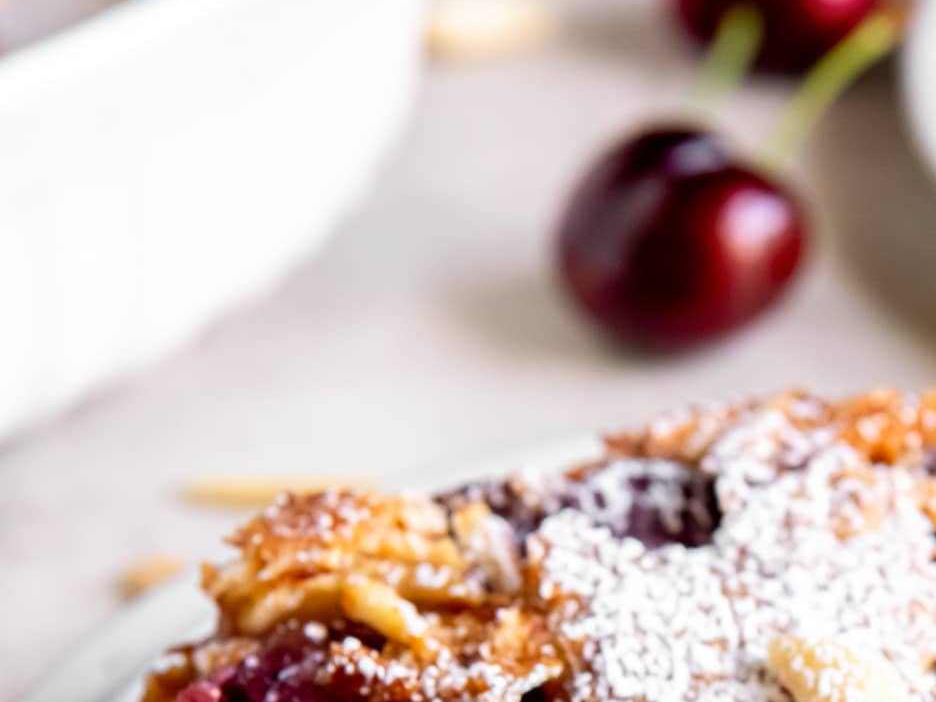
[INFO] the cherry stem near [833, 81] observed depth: 36 cm
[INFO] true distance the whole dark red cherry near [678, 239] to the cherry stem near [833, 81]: 5 cm
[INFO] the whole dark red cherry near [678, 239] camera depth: 32 cm
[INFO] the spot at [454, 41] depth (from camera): 38 cm
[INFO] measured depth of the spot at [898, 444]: 26 cm
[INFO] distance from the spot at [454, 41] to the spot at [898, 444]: 14 cm
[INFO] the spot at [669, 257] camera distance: 32 cm
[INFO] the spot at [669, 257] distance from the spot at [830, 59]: 6 cm
